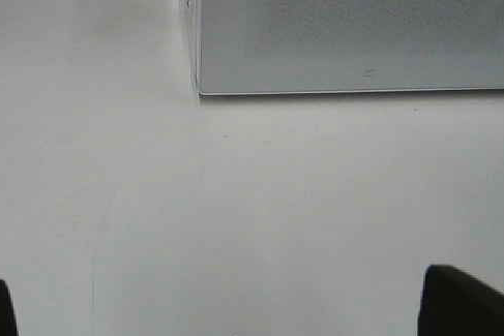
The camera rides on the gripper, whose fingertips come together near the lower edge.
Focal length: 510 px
Prompt: my fingertips and the microwave at (x=366, y=29): how far apart?
Response: Roughly 443 mm.

